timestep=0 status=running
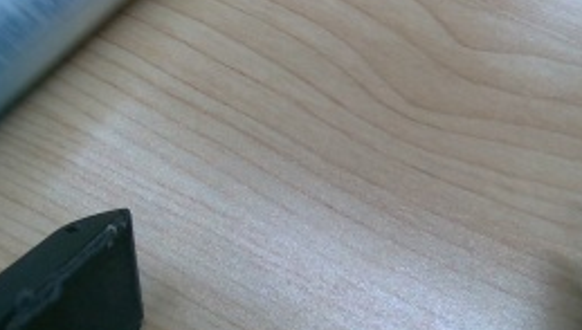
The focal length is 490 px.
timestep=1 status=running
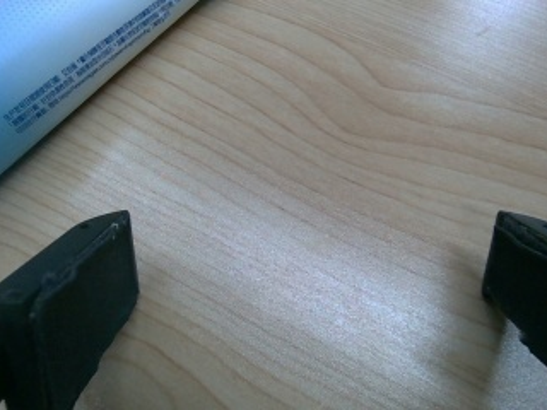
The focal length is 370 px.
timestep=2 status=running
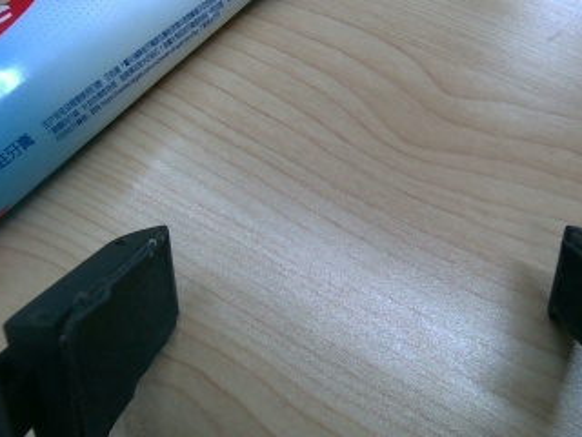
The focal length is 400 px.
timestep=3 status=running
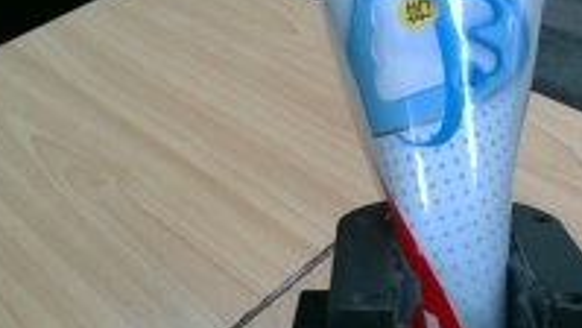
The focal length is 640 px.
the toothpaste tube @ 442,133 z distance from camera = 8.2 cm.
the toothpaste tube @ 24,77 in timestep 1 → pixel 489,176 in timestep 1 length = 13.8 cm.
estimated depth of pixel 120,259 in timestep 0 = 8.0 cm.
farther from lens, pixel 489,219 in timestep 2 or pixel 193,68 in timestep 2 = Pixel 193,68 in timestep 2.
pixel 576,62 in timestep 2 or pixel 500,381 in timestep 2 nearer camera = Pixel 500,381 in timestep 2.
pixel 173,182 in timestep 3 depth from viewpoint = 34.4 cm.
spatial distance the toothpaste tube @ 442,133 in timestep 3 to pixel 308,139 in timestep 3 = 27.2 cm.
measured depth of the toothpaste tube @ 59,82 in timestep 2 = 10.6 cm.
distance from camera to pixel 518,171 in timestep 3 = 31.6 cm.
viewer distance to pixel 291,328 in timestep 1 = 9.5 cm.
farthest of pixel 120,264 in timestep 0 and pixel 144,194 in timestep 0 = Pixel 144,194 in timestep 0.
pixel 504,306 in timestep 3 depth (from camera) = 8.2 cm.
